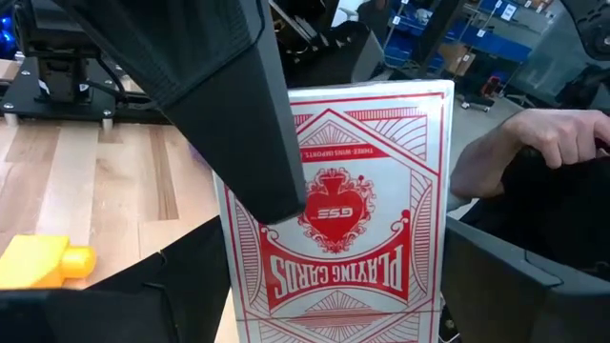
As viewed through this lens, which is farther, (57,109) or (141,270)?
(57,109)

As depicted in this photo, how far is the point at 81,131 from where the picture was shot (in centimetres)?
43.1

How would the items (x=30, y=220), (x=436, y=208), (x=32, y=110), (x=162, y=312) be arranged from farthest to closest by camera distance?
(x=32, y=110)
(x=30, y=220)
(x=436, y=208)
(x=162, y=312)

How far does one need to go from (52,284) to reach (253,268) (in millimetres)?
256

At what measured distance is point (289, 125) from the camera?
0.067 m

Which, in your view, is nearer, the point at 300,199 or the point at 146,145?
the point at 300,199

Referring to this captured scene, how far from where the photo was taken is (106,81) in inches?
19.69

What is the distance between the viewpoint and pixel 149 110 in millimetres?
494

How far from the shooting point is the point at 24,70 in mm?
455

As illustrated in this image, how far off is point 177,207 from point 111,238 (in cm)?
8.0

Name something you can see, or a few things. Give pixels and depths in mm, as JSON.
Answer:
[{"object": "card pack", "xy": [348, 213], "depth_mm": 89}]

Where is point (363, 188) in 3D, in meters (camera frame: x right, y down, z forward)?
(0.016, 0.004, 0.087)

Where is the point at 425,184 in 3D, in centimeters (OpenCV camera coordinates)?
(3.4, 0.3, 8.7)

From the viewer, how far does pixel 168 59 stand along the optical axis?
0.064m

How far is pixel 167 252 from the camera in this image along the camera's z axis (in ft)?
0.243

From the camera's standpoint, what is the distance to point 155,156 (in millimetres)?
439

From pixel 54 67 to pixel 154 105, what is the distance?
0.133 meters

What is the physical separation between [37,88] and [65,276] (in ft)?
1.077
